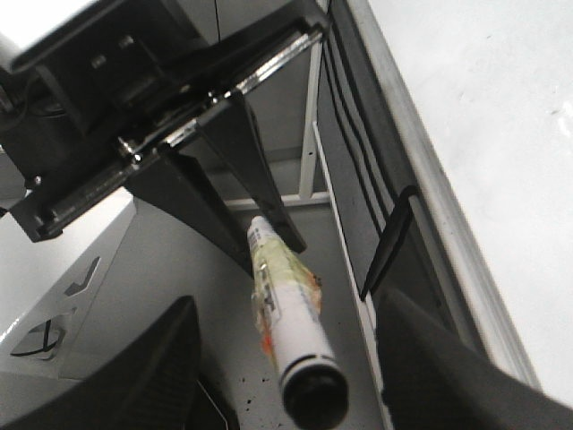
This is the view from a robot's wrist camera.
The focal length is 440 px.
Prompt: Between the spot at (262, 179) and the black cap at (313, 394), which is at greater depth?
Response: The spot at (262, 179)

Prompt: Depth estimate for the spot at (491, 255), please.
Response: 269 millimeters

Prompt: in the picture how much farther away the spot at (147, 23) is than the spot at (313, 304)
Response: 48 millimeters

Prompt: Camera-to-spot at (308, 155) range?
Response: 1099 millimeters

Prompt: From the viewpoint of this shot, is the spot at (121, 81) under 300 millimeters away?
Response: Yep

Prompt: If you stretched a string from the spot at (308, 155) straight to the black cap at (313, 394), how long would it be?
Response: 1028 millimeters

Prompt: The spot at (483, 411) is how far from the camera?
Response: 63 millimeters

